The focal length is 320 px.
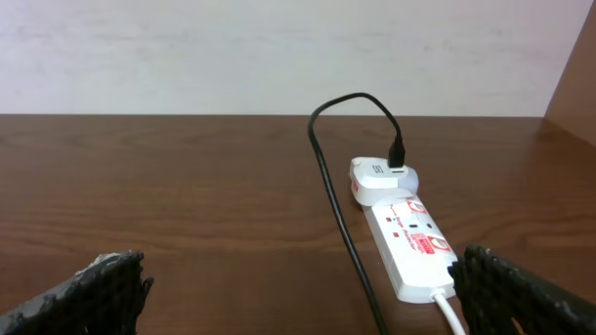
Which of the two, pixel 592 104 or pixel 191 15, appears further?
pixel 592 104

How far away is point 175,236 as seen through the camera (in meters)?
0.330

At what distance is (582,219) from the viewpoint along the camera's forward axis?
0.389 meters

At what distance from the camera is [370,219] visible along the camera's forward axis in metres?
0.348

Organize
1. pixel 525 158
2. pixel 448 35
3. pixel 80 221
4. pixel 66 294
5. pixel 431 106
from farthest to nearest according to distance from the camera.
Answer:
pixel 431 106
pixel 448 35
pixel 525 158
pixel 80 221
pixel 66 294

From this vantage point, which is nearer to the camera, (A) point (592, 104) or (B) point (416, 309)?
(B) point (416, 309)

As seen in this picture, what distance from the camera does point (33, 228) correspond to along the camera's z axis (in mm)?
333

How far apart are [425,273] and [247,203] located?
206 millimetres

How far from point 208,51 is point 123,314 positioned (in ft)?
1.753

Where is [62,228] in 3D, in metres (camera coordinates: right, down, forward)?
(-0.254, 0.065, 0.334)

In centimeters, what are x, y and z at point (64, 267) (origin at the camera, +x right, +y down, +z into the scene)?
(-21.9, 9.4, 29.2)

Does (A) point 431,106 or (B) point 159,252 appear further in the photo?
(A) point 431,106

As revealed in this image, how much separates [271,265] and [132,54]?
45.8 cm

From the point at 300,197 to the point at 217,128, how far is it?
0.241 m

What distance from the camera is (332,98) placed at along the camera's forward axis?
0.613 meters

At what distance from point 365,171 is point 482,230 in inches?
5.97

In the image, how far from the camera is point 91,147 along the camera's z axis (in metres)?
0.479

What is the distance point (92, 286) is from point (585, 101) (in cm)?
78.4

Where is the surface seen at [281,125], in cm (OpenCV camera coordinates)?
(-2.9, -7.6, 57.0)

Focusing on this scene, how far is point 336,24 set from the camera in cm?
54.3

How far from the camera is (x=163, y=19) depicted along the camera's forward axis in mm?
516

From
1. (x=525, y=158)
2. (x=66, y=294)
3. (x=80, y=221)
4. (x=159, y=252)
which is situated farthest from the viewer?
(x=525, y=158)

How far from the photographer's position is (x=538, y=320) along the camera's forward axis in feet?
0.209
